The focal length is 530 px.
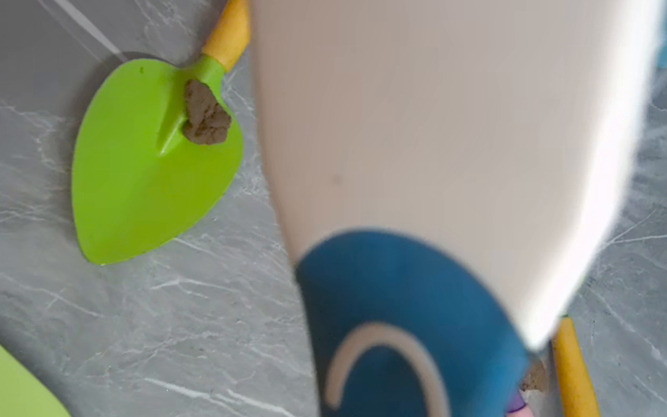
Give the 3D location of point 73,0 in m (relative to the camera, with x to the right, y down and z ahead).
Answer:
(-0.122, -0.091, 0.272)

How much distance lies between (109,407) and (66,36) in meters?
0.17

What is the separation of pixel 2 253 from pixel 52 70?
82 millimetres

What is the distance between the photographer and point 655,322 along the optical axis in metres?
0.43

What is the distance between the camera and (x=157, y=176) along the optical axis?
0.27 meters

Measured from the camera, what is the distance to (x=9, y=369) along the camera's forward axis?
0.23 metres

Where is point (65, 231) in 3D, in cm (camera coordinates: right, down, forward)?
(-12.3, 1.1, 25.6)

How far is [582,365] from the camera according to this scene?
357 mm

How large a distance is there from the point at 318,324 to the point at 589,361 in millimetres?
404

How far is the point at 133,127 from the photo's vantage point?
0.27 meters

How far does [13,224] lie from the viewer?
0.25 m

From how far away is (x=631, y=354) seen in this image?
416 mm

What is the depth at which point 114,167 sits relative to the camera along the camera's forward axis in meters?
0.26

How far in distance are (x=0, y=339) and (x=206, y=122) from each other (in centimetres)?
13.1

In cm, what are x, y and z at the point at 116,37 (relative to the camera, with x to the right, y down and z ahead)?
(-10.5, -7.7, 27.8)

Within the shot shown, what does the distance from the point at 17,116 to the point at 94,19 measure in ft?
0.19

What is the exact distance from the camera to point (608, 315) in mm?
408
